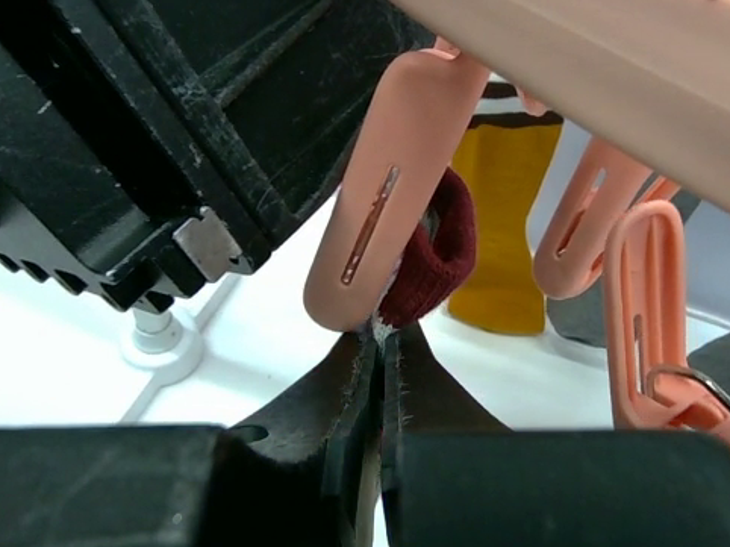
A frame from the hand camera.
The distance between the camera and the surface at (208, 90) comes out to 3.4 inches.
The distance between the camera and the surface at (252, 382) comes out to 18.3 inches.
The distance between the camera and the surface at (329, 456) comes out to 2.5 inches.
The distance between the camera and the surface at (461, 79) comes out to 3.4 inches.
